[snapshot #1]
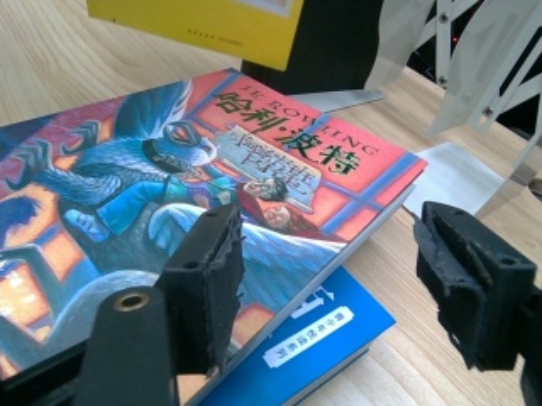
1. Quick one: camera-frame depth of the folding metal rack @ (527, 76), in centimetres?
About 31.0 cm.
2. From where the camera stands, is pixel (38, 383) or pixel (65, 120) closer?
Pixel (38, 383).
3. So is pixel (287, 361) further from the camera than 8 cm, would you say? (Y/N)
Y.
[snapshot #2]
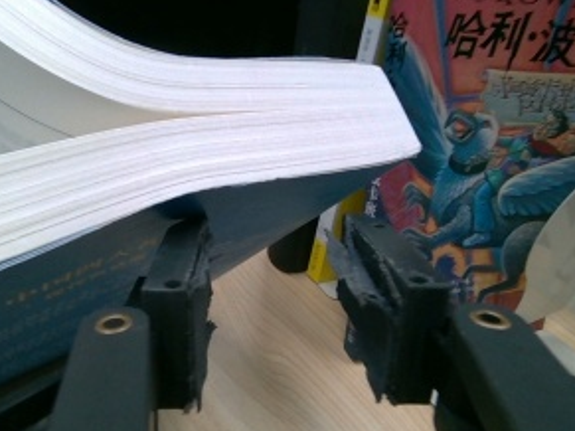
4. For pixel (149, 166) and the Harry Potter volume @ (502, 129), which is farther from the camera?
The Harry Potter volume @ (502, 129).
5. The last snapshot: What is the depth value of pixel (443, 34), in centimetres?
About 23.8 cm.
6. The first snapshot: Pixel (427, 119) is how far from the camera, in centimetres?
About 39.7 cm.
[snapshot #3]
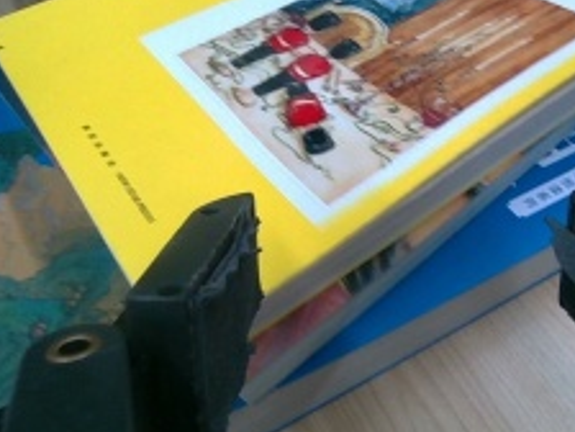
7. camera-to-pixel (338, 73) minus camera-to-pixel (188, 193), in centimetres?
About 3.1 cm.
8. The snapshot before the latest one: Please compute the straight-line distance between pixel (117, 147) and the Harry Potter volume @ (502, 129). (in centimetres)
About 25.7 cm.
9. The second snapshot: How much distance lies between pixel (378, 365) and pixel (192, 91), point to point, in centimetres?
About 7.2 cm.
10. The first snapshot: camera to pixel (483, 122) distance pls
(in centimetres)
About 35.3 cm.
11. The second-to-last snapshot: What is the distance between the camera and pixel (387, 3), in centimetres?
About 23.6 cm.
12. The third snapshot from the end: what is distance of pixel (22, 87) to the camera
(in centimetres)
About 30.0 cm.
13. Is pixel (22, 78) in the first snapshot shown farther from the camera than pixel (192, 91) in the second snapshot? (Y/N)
Y.
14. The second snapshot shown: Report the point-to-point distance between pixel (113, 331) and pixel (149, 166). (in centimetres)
About 3.5 cm.
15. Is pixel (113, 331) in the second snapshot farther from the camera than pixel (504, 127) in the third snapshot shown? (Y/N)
N.
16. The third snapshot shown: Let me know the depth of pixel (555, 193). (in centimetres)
About 17.3 cm.
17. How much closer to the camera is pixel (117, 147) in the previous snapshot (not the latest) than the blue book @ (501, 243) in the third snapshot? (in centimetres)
8.0 cm.
